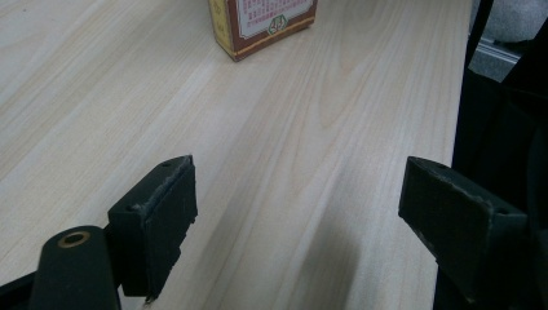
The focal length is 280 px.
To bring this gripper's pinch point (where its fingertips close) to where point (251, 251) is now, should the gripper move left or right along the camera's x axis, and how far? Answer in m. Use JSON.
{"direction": "left", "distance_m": 0.019}

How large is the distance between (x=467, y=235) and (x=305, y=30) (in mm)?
155

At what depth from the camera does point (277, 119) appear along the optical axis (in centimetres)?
15.0

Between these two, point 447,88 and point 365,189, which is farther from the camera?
point 447,88

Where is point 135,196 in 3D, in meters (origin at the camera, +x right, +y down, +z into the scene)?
(-0.034, 0.010, 0.069)

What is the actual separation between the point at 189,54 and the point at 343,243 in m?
0.13

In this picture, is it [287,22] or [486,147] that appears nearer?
[287,22]

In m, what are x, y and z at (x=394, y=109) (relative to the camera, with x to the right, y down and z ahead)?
(0.069, -0.026, 0.160)

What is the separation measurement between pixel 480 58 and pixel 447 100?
1.27 m

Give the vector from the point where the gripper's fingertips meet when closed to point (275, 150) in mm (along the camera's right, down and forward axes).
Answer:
(-9, -10, 28)

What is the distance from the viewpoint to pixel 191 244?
0.389ft

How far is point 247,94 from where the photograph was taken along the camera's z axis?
0.15m

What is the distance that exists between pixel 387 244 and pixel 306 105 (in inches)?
3.19

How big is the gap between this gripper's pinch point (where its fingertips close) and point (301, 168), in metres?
0.03

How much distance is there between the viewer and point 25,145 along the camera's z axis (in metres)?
0.13

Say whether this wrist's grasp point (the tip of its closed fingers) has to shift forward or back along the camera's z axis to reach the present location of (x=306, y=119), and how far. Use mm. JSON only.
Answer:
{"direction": "forward", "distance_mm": 38}

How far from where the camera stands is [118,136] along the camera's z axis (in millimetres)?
137

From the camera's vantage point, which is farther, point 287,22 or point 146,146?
point 287,22

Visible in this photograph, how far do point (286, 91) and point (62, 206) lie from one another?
121 millimetres

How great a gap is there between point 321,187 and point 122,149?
0.320 feet

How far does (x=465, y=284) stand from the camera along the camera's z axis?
0.06 m

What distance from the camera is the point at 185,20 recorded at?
0.578 feet

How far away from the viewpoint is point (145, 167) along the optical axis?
132mm

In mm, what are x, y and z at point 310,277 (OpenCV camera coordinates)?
(15, 51, 117)

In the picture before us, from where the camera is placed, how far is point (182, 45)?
16.6 centimetres

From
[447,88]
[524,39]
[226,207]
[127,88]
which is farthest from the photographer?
[524,39]

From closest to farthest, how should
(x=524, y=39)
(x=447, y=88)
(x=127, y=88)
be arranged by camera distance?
(x=127, y=88) < (x=447, y=88) < (x=524, y=39)
